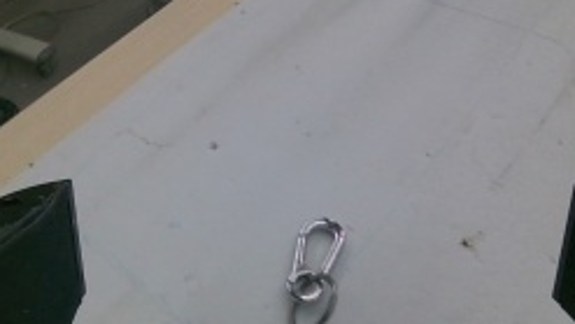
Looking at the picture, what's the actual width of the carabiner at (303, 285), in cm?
Approximately 1.8cm
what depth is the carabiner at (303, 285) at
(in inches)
Approximately 9.5in
